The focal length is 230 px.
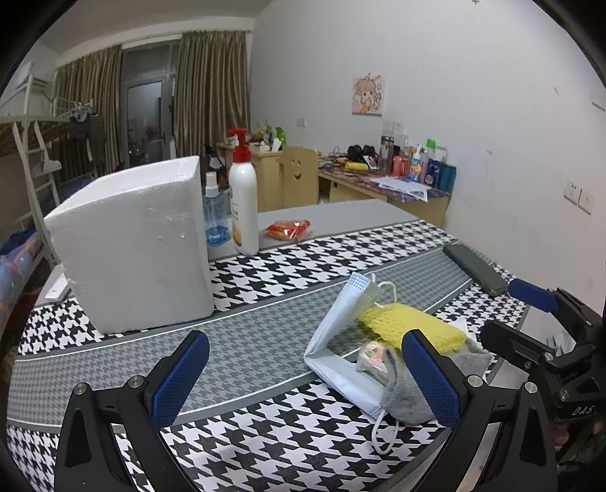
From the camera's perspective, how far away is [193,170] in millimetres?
193

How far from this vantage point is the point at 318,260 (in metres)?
0.370

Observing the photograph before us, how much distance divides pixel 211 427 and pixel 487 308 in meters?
0.395

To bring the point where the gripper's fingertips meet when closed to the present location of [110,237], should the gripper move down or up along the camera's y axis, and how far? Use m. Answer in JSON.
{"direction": "up", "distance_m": 0.059}

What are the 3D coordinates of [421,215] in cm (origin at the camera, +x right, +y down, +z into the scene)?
(51.5, -21.1, 92.7)

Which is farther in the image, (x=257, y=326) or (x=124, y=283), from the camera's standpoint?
(x=257, y=326)

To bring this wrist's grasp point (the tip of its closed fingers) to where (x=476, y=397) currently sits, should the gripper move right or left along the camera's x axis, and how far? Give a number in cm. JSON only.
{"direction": "right", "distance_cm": 5.8}

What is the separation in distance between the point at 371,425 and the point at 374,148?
1.607 m

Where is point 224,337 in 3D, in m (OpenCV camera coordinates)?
(-0.086, 0.080, 0.231)

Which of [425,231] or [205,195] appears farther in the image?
[425,231]

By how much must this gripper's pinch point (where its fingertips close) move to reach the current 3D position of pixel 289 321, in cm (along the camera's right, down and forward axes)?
(-1.7, 3.1, 12.9)

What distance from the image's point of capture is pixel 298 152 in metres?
1.123

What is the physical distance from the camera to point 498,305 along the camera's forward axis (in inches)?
11.29

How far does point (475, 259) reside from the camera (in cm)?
38.3

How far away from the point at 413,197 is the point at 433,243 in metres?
0.416

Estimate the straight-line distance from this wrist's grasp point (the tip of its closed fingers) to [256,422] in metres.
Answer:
0.107

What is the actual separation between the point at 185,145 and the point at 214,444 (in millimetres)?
3763

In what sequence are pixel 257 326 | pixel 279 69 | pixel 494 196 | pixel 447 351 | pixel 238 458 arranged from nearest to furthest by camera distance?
pixel 238 458, pixel 447 351, pixel 257 326, pixel 494 196, pixel 279 69

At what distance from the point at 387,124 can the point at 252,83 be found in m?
2.740

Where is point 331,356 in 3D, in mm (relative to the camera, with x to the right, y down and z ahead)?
(26, 90, 211)

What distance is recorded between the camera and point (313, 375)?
201 millimetres

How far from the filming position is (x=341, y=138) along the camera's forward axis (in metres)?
1.642

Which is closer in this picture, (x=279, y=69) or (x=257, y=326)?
(x=257, y=326)

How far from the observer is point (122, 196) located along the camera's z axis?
0.477ft

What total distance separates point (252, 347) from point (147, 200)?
173 millimetres

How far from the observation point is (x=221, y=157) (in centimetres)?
285.8

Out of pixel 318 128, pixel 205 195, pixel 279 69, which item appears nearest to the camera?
pixel 205 195
